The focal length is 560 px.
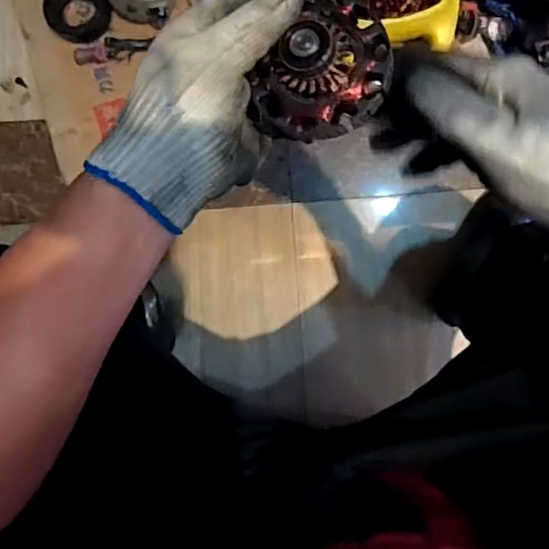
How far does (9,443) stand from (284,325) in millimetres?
557

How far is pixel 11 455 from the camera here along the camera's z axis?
304 mm

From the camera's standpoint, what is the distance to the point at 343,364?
82.8 cm

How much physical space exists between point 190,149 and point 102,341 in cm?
11.5

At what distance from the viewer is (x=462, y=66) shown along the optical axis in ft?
0.879

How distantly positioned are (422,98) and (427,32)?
587 millimetres

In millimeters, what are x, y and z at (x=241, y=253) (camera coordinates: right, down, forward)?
(-45, -37, 845)

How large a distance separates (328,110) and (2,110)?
2.425ft

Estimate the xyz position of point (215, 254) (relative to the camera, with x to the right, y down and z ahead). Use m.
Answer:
(-0.082, -0.036, 0.841)

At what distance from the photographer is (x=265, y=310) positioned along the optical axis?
841 millimetres

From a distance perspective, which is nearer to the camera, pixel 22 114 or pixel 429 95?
pixel 429 95

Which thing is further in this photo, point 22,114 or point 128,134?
point 22,114

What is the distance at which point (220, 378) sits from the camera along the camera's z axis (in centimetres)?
84.2

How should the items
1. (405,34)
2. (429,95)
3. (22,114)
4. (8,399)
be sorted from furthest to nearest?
(22,114)
(405,34)
(8,399)
(429,95)

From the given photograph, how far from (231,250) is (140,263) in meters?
0.540

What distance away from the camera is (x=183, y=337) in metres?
0.833

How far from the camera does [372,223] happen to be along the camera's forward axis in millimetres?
836

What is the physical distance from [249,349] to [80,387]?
0.525 metres

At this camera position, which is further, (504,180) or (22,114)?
(22,114)

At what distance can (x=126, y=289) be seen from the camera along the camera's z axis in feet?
1.012

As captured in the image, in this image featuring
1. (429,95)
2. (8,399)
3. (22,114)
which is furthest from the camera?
(22,114)

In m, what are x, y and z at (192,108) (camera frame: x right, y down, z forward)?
(-0.037, -0.078, 0.255)

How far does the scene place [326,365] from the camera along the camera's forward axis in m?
0.831
